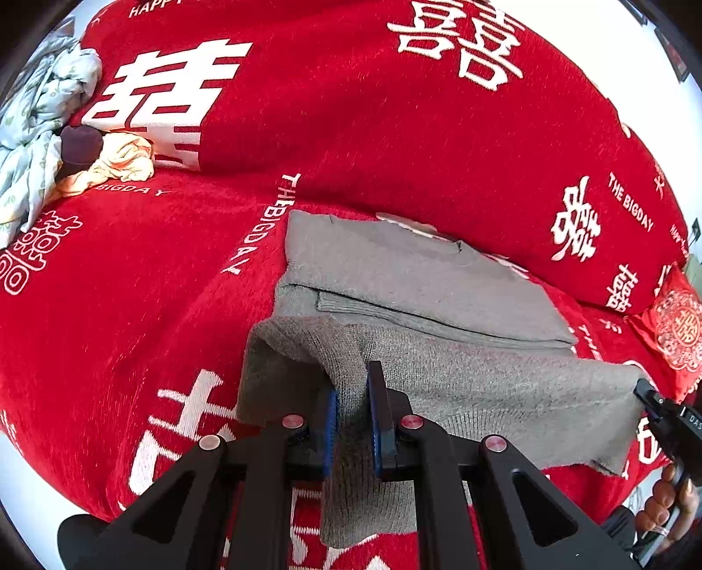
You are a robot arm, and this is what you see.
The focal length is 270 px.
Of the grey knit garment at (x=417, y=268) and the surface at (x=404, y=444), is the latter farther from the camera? No
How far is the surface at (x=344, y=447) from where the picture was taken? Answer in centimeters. About 9.9 cm
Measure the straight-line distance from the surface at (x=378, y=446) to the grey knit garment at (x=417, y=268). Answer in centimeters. About 28.0 cm
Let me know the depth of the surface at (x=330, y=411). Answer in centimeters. About 8.5 cm
